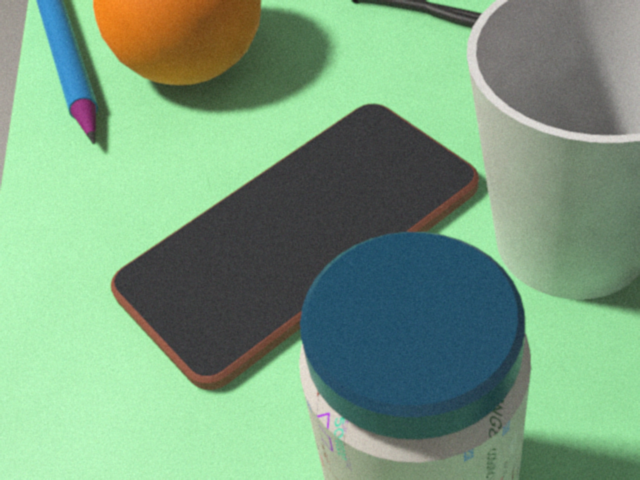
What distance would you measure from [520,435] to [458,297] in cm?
4.8

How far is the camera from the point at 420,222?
0.39 meters

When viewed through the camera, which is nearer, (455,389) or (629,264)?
(455,389)

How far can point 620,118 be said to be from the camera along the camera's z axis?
368 millimetres

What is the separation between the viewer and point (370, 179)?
1.331ft

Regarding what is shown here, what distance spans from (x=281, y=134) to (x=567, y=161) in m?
0.18

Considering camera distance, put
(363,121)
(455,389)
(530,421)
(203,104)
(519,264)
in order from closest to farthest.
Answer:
(455,389) → (530,421) → (519,264) → (363,121) → (203,104)

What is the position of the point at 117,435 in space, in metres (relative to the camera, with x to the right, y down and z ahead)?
(-0.074, 0.072, 0.349)

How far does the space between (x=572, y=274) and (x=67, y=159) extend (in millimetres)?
238

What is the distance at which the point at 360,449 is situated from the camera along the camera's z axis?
236 mm

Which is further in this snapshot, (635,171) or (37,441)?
(37,441)

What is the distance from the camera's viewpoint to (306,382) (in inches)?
9.81

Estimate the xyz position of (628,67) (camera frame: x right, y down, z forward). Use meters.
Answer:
(0.114, -0.064, 0.353)

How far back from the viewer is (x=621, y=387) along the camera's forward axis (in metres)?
0.34

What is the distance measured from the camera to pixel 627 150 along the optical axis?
286mm

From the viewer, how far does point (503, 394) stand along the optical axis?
9.08 inches

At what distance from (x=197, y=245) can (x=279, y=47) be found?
0.14 metres
